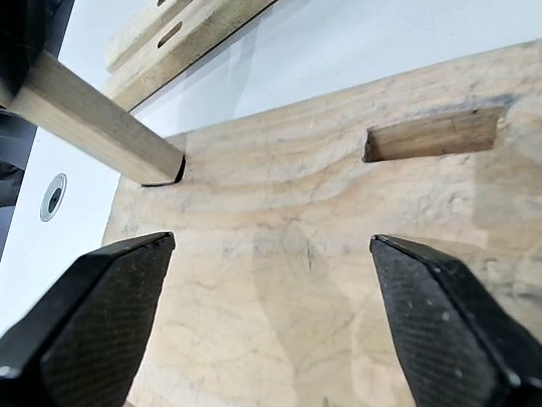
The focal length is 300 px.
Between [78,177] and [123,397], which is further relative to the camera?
[78,177]

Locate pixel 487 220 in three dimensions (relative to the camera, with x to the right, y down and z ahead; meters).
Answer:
(0.065, 0.005, 0.090)

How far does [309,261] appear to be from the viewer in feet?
0.388

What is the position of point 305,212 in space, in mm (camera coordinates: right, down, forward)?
(15, 4, 127)

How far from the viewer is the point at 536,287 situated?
0.257 feet

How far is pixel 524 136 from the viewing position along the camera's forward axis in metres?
0.091

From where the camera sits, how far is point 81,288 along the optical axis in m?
0.060

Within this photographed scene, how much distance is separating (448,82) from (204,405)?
6.26 inches

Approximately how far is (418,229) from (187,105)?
0.195 metres

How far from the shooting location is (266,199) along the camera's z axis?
0.467ft

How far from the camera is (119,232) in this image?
21.7 cm

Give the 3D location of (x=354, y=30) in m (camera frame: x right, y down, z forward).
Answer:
(0.042, -0.085, 0.157)

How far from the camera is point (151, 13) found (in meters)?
0.285

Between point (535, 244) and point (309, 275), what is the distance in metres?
0.070

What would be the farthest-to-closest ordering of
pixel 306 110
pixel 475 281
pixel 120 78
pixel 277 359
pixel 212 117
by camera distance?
pixel 120 78, pixel 212 117, pixel 306 110, pixel 277 359, pixel 475 281

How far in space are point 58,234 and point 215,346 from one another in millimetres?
253

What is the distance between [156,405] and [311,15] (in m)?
0.223

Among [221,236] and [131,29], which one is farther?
[131,29]

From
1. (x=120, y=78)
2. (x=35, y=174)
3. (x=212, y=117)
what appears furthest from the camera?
(x=35, y=174)

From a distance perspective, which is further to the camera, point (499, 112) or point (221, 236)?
point (221, 236)

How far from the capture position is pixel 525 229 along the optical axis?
0.274 feet

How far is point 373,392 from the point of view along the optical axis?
0.090 meters
